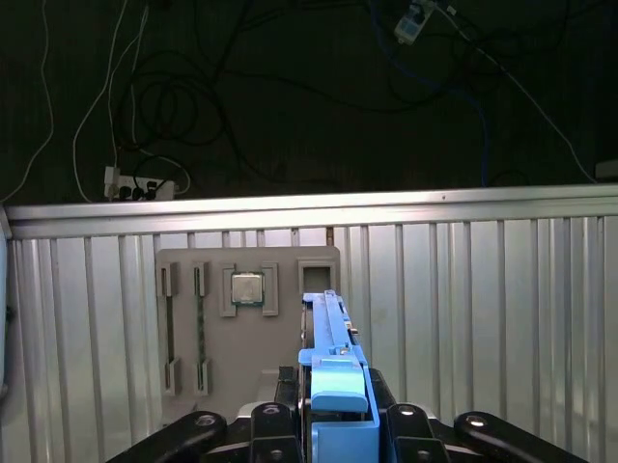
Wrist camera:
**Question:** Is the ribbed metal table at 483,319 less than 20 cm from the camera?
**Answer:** no

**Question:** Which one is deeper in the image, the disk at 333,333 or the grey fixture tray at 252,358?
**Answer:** the grey fixture tray

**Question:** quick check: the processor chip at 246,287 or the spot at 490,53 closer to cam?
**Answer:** That would be the processor chip at 246,287.

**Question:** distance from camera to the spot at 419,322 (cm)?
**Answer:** Approximately 44.6 cm.

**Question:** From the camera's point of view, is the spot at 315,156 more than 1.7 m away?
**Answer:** no

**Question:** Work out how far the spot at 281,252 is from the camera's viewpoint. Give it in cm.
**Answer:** The spot at 281,252 sits about 43.0 cm away.

